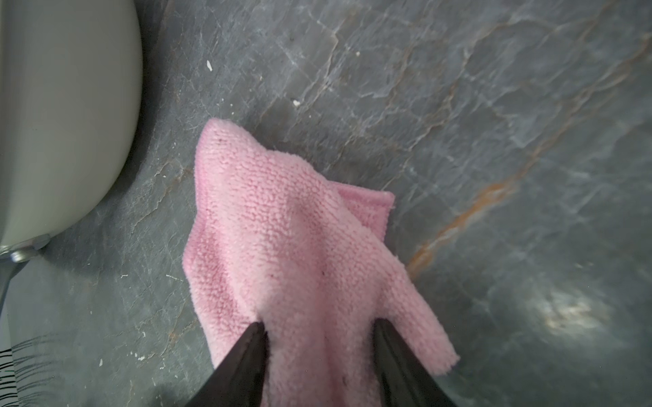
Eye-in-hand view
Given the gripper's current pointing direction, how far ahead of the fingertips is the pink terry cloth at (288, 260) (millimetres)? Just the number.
6

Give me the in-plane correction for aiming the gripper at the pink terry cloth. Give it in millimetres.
13 left; 30 up

